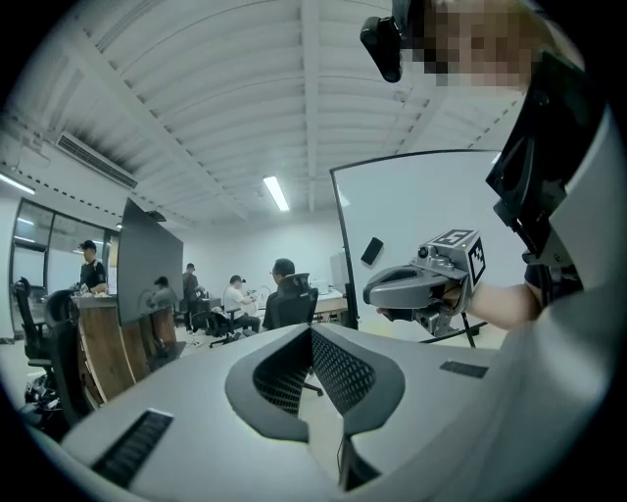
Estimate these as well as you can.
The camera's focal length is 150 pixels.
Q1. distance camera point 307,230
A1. 378.2 cm

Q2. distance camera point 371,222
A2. 63.6 cm

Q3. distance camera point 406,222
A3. 58.9 cm

